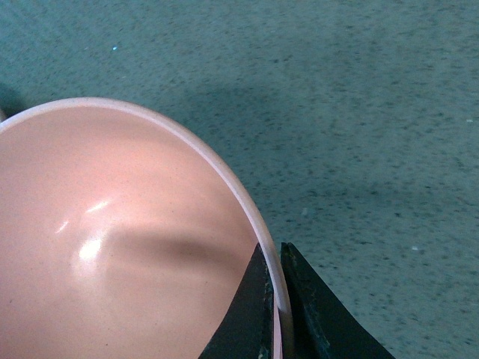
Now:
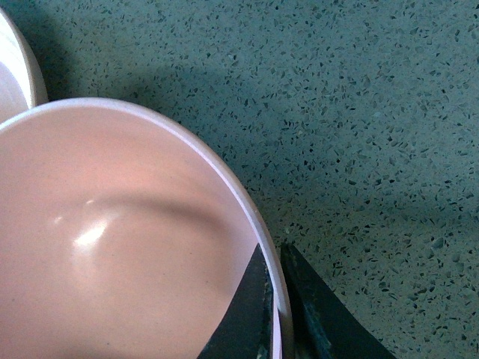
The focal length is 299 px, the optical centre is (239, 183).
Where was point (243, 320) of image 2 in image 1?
on the gripper
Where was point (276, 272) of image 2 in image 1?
on the gripper
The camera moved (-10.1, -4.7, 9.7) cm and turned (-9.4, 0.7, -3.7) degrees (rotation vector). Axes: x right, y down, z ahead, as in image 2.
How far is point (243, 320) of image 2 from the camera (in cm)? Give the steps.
In image 1: it moves with the camera, so can't triangulate
Depth ≈ 6.5 cm
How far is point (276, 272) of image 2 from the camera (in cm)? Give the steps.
In image 1: it moves with the camera, so can't triangulate
Depth ≈ 7.5 cm
